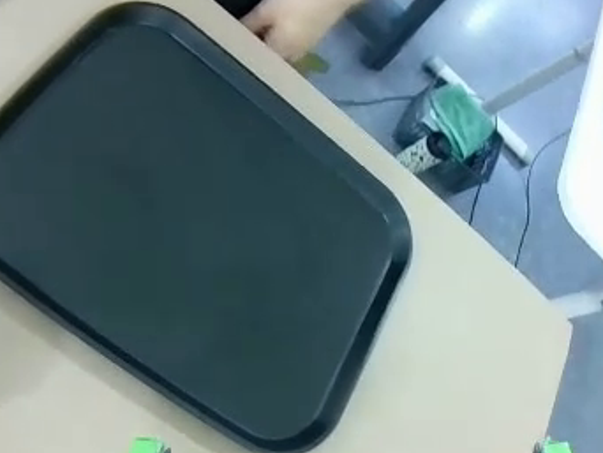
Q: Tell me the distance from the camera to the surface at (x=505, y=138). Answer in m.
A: 2.0 meters or so.
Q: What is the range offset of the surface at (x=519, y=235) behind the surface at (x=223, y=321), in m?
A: Estimated 1.5 meters.
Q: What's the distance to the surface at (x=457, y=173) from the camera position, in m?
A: 1.8 meters from the camera.
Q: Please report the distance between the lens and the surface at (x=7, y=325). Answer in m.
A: 0.4 meters from the camera.
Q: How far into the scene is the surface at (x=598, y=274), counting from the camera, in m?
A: The depth is 2.1 meters.
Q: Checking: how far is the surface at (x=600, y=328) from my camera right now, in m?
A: Its depth is about 2.0 meters.
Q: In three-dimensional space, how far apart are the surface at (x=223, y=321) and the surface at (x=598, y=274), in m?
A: Estimated: 2.0 meters.
